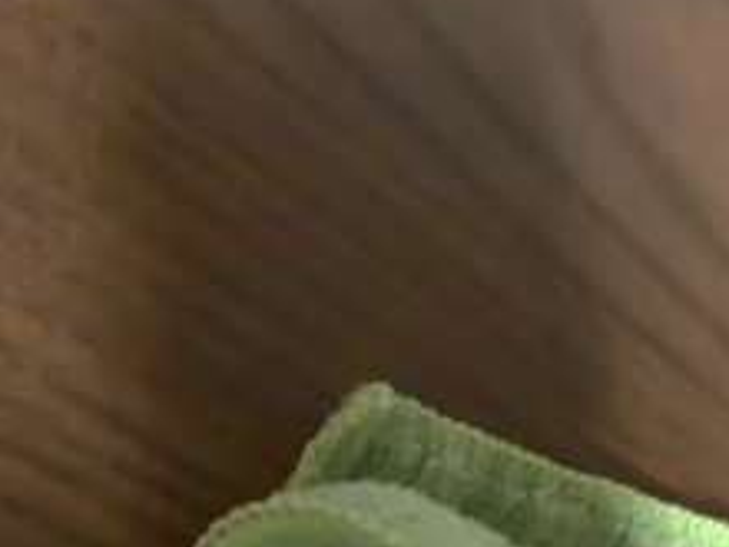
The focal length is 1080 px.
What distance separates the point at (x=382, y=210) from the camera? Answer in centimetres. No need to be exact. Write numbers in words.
Seventeen centimetres.

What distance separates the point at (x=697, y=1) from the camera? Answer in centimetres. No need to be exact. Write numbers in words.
Twenty-two centimetres.

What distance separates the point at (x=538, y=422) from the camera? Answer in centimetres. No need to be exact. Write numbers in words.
Eighteen centimetres.

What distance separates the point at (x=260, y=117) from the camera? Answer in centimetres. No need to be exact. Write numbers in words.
Seventeen centimetres.

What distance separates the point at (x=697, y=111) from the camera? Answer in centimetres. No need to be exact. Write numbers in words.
Twenty-one centimetres.

